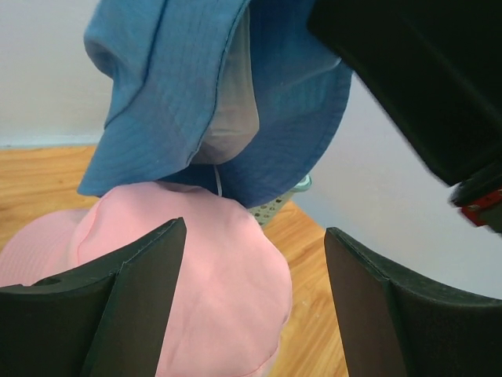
The lateral offset of the pink hat at (212, 274) from the gripper fingertips is 2.7cm left.
